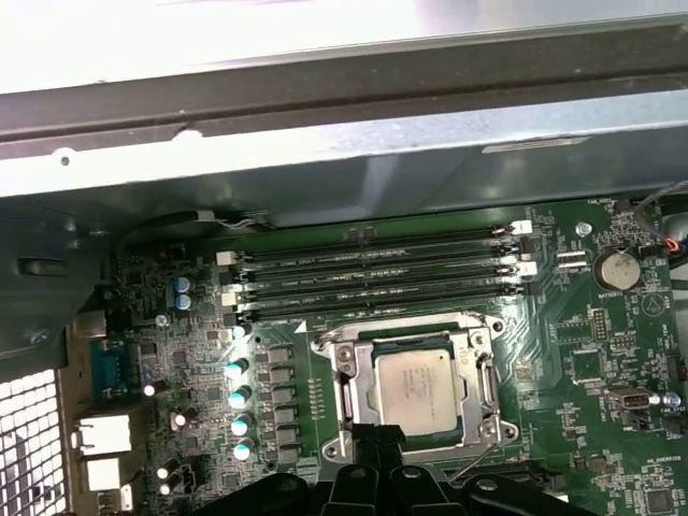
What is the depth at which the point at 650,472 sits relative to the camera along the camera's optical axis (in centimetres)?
22.2

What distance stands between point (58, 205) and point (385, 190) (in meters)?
0.111

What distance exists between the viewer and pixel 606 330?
22.5 centimetres

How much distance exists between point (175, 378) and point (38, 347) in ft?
0.232

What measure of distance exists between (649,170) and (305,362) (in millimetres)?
179

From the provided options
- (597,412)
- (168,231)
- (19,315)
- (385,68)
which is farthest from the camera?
(597,412)

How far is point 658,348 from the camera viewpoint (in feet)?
0.735

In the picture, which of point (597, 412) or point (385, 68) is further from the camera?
point (597, 412)

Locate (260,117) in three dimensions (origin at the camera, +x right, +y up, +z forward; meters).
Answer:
(-0.015, 0.027, 0.078)

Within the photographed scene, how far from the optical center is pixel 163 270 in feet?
0.744

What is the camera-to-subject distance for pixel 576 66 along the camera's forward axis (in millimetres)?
76

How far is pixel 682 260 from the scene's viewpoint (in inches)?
9.25

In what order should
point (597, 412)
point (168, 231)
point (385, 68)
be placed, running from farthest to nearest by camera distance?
1. point (597, 412)
2. point (168, 231)
3. point (385, 68)

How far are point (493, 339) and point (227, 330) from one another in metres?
0.141

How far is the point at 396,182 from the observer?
0.490ft

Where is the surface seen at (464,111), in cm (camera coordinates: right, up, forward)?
(2.2, 2.8, 7.8)

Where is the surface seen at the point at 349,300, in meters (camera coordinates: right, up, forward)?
(0.003, -0.019, 0.224)

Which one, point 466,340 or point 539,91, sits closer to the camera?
point 539,91

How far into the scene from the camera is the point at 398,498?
99 mm

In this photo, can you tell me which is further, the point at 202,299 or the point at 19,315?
the point at 202,299

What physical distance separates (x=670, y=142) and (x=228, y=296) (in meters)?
0.184

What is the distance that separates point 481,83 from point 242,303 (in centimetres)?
16.7

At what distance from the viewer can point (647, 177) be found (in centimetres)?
19.0
